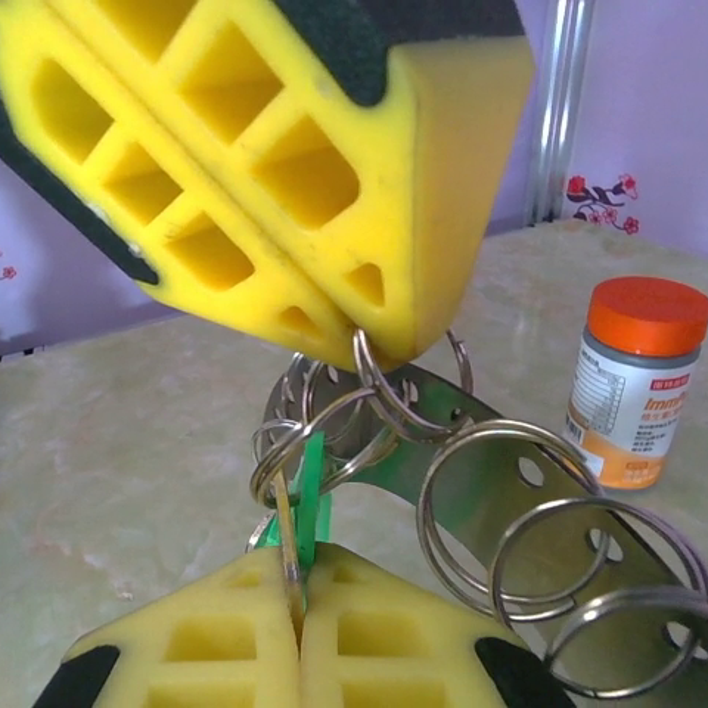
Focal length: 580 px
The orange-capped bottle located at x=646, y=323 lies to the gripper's right.
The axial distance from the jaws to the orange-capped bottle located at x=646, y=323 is 17.6 cm.
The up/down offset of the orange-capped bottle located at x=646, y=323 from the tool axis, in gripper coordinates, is 2.5 cm down.
